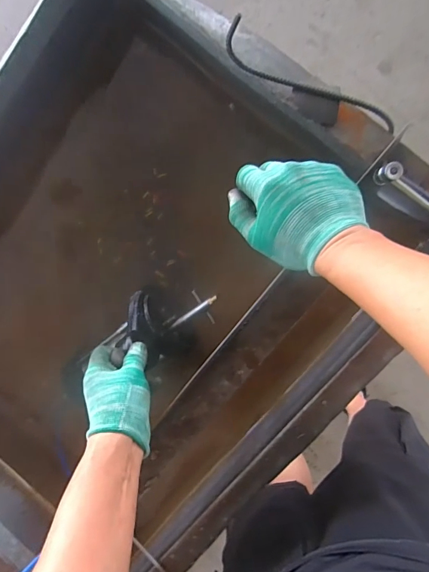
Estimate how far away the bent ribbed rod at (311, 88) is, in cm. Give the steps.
Edges: (230, 24), (392, 133)
Actual size ≈ 20.4 cm
Size in pixels = √((392 − 230)² + (133 − 24)²) = 195 px
Focal length ≈ 370 px
Depth = focal length × actual size ÷ size in pixels = 370 × 20.4 ÷ 195 = 38.7 cm
